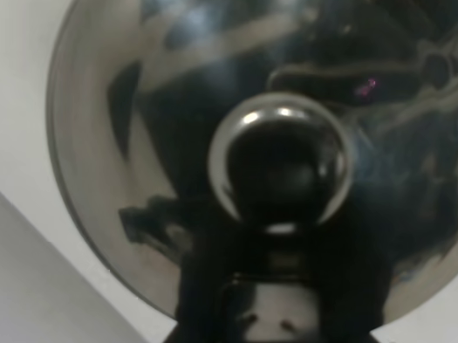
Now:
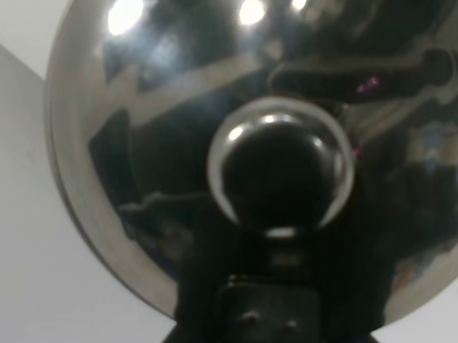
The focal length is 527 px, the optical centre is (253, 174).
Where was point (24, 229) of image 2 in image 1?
out of view
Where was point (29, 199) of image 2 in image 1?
out of view
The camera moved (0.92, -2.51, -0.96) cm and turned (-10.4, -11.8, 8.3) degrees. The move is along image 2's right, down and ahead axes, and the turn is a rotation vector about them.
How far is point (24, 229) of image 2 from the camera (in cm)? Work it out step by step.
In image 1: out of view, so can't triangulate
Estimated depth ≈ 45.8 cm
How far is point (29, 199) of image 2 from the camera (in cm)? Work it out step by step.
In image 1: out of view, so can't triangulate
Estimated depth ≈ 46.3 cm
